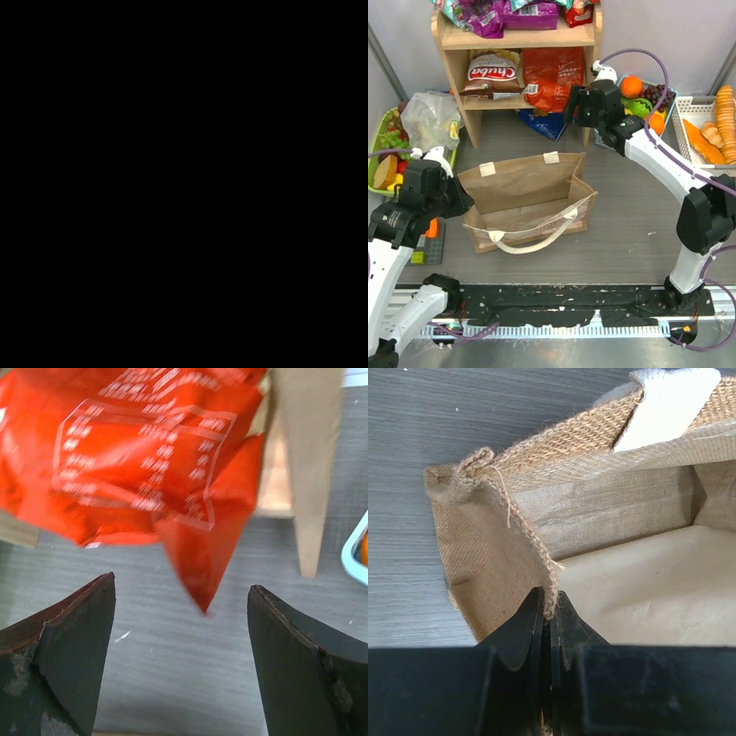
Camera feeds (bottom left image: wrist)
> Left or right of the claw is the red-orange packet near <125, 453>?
left
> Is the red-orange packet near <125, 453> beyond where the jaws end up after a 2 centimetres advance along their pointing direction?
yes
